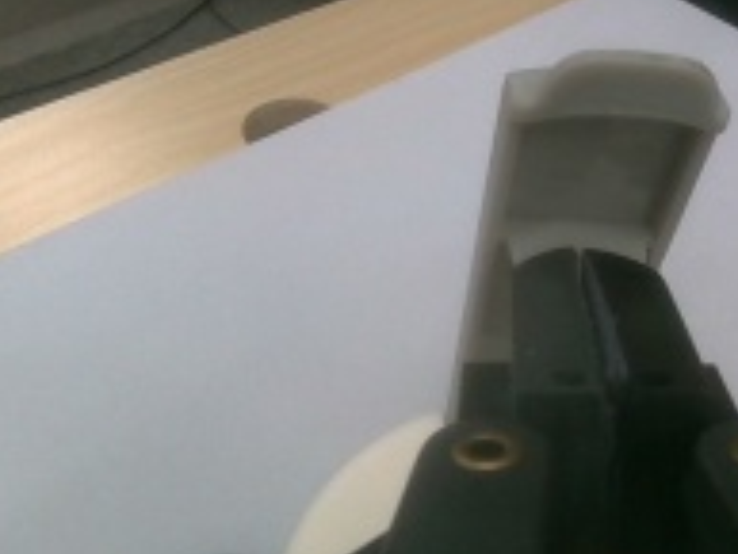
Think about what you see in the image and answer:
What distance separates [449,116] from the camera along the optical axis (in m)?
0.401

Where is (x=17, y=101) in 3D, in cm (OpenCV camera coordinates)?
(-60.9, -31.0, 156.3)

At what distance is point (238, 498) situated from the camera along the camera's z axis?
0.264 meters

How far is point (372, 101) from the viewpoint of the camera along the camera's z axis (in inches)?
16.02

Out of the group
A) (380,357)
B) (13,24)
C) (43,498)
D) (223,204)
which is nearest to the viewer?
(43,498)

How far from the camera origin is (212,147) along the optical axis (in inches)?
16.32

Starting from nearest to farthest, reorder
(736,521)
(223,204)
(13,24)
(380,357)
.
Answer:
(736,521) < (380,357) < (223,204) < (13,24)

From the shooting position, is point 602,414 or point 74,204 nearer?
point 602,414

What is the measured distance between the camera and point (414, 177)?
37.0 centimetres

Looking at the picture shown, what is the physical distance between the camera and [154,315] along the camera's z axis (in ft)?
1.026

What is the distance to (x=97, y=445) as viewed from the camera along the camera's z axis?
276mm

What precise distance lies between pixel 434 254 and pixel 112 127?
18.3 cm

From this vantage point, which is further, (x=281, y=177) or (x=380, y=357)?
(x=281, y=177)

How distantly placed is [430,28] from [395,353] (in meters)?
0.266

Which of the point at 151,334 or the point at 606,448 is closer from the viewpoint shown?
the point at 606,448

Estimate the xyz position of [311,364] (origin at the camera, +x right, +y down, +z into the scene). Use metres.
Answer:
(-0.019, 0.031, 0.299)

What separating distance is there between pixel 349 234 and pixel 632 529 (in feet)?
0.889

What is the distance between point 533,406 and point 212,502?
20.3cm

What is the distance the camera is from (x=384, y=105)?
0.406m

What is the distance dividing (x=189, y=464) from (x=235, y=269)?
84 millimetres

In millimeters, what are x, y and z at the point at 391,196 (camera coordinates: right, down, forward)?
(11, -35, 360)

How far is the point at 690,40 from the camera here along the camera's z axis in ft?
1.515

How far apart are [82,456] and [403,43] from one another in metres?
0.306
